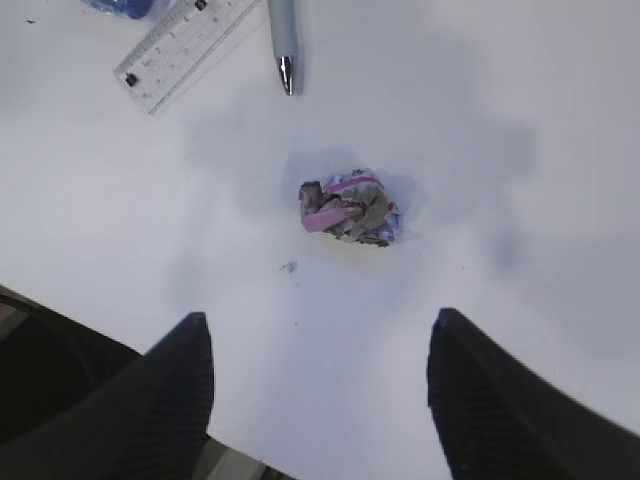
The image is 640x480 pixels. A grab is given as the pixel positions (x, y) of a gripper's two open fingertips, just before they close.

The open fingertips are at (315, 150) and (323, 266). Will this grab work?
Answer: Yes

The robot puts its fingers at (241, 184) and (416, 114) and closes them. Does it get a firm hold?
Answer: No

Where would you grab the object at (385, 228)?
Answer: [[298, 159], [402, 264]]

